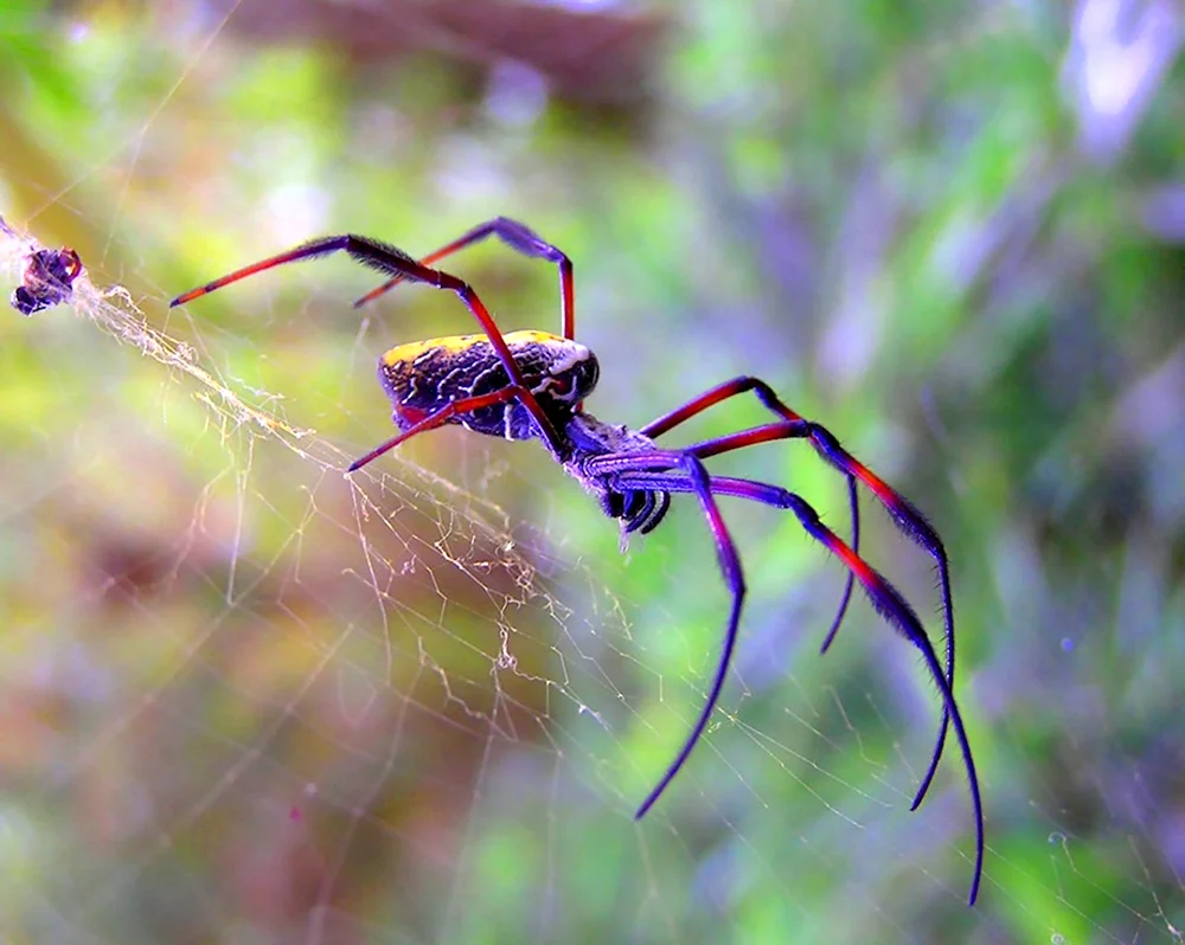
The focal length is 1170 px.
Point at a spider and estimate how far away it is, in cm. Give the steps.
Position in the image: (626, 454)
Edges: (312, 240), (981, 803)
Span in pixels = √((981 − 312)² + (803 − 240)²) = 874 px
Real span ≈ 9.2 cm
Depth = focal length × real span / span in pixels = 1170 × 9.2 / 874 = 12.3 cm
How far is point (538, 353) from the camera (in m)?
0.125
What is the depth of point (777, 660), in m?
0.163
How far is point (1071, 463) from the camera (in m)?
0.160
